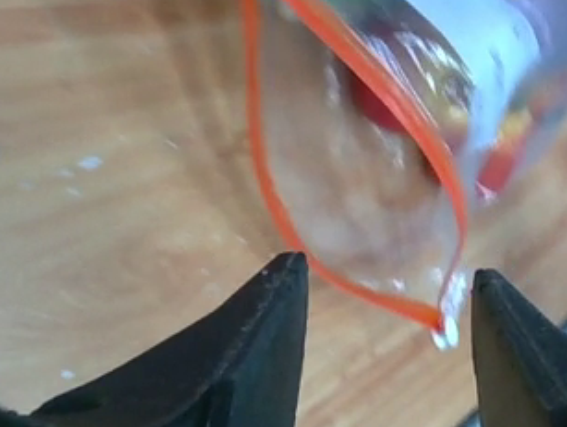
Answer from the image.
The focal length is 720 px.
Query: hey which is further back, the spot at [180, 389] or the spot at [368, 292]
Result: The spot at [368, 292]
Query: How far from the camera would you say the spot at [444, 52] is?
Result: 0.258 m
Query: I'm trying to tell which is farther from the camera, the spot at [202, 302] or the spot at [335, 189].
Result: The spot at [335, 189]
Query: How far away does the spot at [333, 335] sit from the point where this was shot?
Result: 0.374 m
